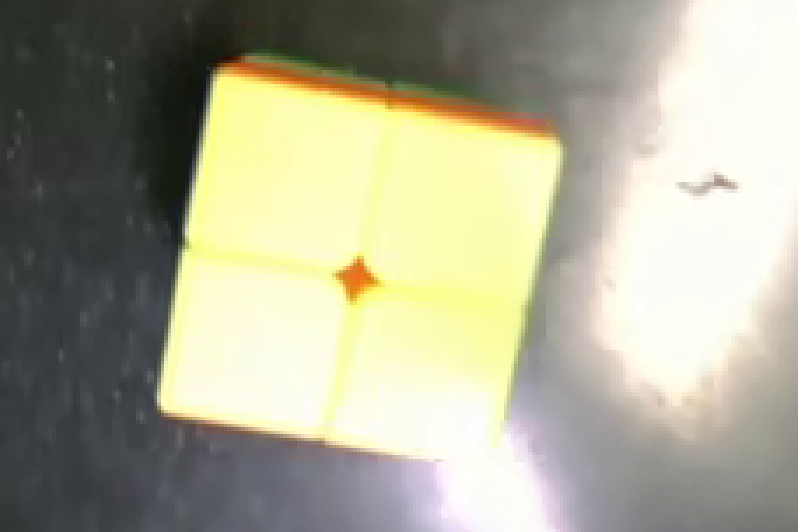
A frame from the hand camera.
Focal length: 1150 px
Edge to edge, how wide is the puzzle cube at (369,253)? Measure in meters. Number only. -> 0.052
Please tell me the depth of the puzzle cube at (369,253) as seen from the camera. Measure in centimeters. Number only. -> 16.9
